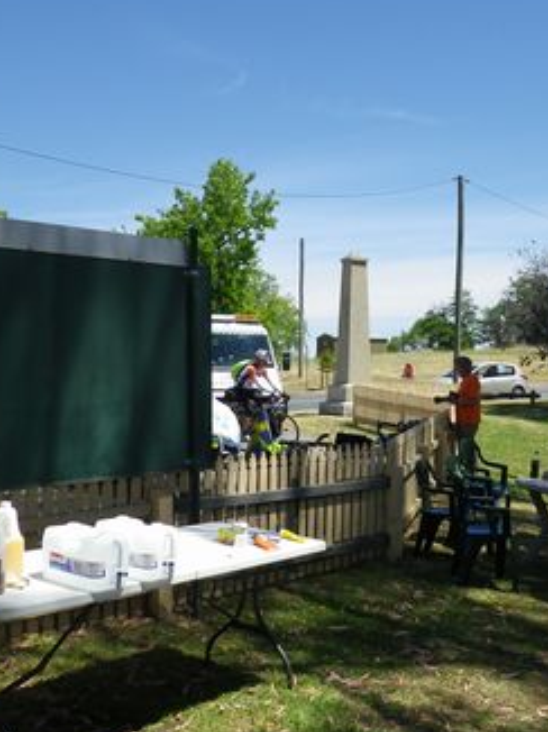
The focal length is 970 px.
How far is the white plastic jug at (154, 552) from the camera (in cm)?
450.4
